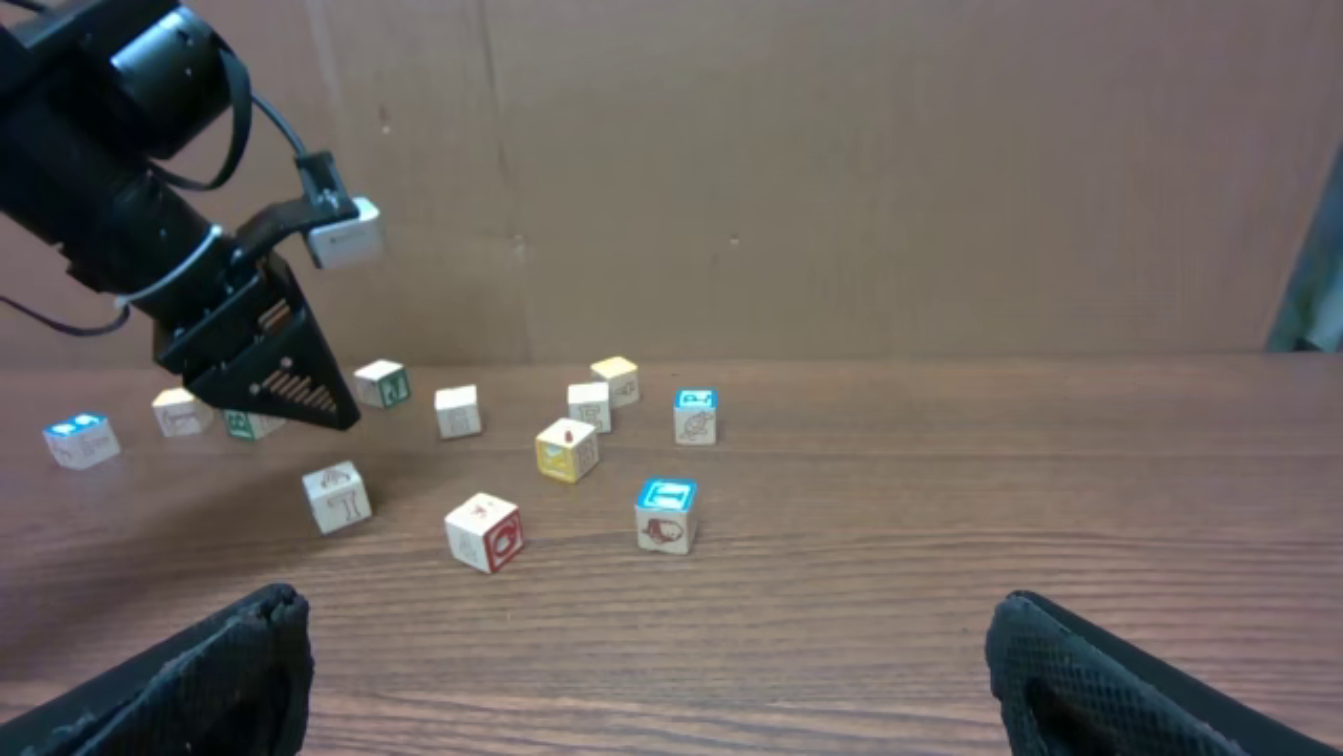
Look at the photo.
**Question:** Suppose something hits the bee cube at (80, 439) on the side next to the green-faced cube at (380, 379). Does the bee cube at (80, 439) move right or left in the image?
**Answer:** left

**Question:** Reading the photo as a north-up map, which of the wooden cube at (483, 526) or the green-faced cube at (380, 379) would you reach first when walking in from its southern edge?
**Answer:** the wooden cube

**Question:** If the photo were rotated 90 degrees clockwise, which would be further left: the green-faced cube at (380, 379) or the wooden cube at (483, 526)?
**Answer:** the wooden cube

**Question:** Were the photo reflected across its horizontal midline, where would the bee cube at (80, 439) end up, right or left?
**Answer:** left

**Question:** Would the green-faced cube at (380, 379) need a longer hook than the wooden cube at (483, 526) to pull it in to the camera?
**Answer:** yes

